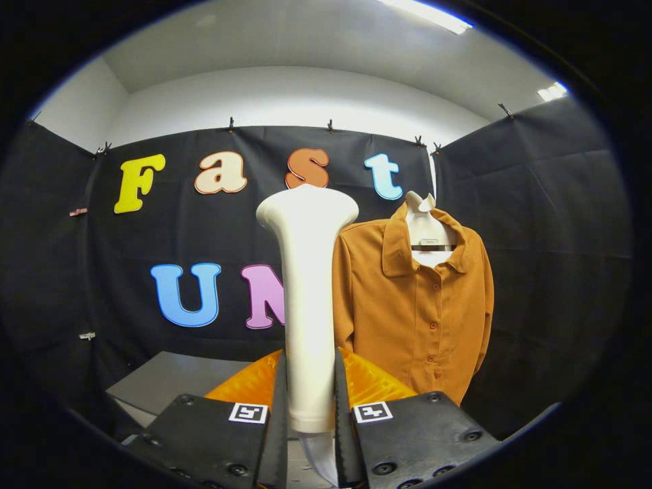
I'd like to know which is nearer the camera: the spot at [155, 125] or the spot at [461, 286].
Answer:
spot at [461, 286]
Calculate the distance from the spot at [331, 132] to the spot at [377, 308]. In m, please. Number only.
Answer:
1.065
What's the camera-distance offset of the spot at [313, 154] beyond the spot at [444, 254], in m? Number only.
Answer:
0.569
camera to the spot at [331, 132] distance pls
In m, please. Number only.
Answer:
1.069
